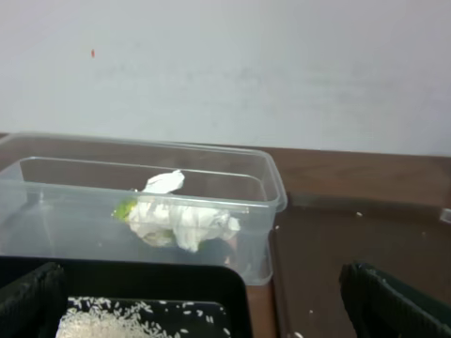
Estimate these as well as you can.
Compared with the fingertips, the brown diamond-textured serving tray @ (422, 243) sits off to the side by 0.285 metres right.
Depth-wise, along the approach, the brown diamond-textured serving tray lies in front of the fingers by 0.239 metres.
